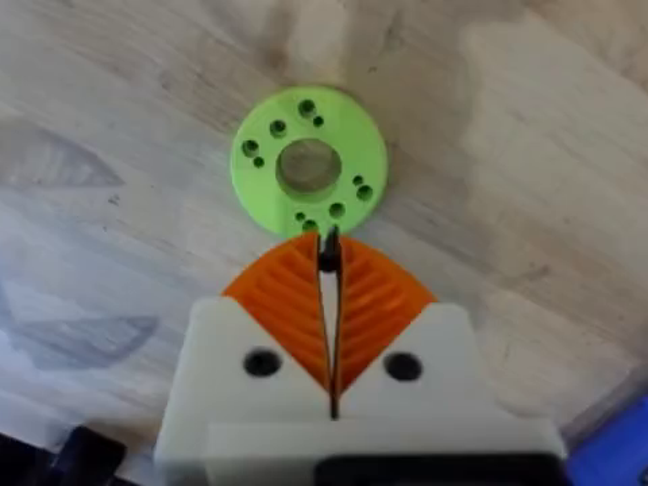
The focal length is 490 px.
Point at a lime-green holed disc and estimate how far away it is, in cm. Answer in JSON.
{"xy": [308, 114], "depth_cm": 26.7}
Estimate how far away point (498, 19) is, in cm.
25.8
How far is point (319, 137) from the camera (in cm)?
26.8
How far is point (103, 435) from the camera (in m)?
0.403
